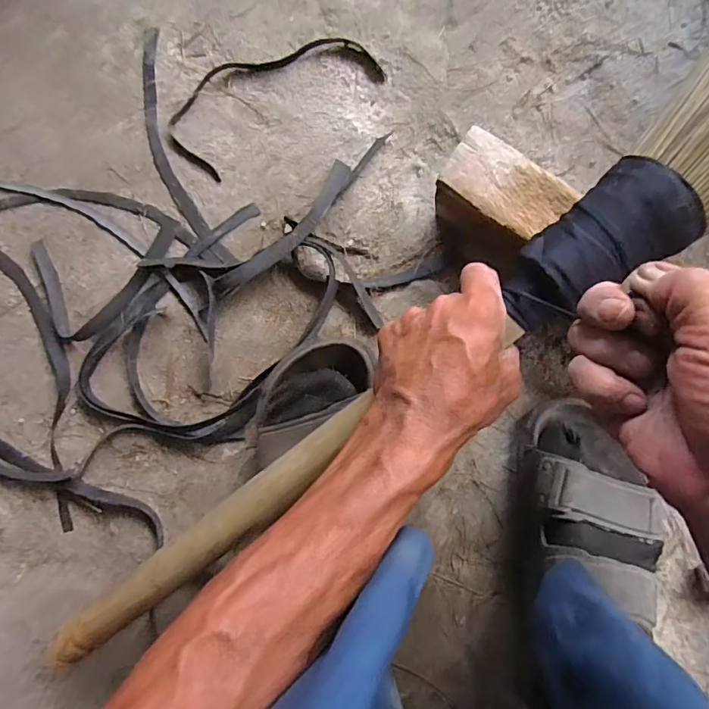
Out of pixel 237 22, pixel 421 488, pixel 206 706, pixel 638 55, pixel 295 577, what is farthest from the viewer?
pixel 237 22

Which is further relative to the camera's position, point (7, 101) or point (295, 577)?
point (7, 101)

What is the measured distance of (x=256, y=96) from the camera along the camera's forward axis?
475 millimetres

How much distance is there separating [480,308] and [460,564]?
0.272 meters

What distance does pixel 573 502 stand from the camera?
0.383m

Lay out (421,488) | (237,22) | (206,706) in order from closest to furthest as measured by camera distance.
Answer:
(206,706), (421,488), (237,22)

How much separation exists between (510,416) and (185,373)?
0.321m

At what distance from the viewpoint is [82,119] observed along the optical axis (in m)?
0.499

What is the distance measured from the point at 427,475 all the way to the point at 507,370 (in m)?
0.092

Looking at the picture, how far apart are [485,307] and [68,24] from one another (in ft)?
1.740

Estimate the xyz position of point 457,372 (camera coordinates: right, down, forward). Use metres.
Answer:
(0.064, 0.011, 0.295)

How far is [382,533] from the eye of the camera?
0.850ft

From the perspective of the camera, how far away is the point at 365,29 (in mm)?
461

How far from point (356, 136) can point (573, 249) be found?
0.839 feet

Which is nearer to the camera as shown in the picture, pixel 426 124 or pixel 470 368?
pixel 470 368

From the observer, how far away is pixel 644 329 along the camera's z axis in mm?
243

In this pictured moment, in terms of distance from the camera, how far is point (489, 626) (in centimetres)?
45.4

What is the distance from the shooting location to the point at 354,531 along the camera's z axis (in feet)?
0.824

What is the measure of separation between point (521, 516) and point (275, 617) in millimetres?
299

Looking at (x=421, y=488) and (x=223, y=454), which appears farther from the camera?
(x=223, y=454)

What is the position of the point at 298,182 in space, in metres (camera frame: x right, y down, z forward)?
(-0.056, -0.170, 0.470)

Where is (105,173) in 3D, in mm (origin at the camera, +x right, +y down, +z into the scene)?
(-258, -188, 495)

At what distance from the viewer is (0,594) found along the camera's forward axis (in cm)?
51.7
